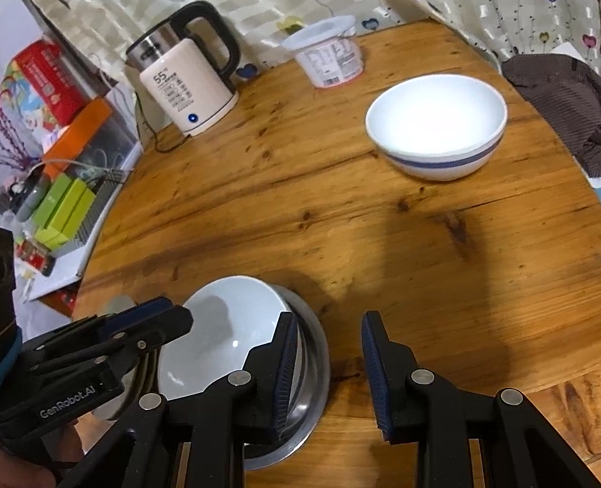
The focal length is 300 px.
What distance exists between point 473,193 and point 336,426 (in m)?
0.205

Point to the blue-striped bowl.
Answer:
(438, 133)

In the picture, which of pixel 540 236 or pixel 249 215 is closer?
pixel 540 236

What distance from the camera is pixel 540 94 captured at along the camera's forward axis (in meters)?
0.423

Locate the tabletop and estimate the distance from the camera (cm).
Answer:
(423, 254), 20.6 cm

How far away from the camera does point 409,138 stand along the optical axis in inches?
8.98

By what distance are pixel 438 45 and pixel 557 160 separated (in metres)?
0.310

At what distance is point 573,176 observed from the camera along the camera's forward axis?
0.166 m

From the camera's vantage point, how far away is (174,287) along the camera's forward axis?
1.056 ft

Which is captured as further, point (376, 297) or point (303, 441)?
point (376, 297)

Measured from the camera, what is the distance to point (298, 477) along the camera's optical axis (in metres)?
0.157

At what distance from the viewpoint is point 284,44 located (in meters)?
0.377

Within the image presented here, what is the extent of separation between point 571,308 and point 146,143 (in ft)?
2.950

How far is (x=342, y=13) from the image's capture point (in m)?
0.511

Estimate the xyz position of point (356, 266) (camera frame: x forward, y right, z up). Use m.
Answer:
(0.228, 0.043, -0.017)

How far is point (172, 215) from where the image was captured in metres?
0.413

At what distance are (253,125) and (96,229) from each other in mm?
491

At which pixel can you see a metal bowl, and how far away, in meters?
(314, 365), 0.157 meters

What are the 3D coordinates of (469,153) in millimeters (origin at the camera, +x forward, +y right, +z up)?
(162, 107, 59)
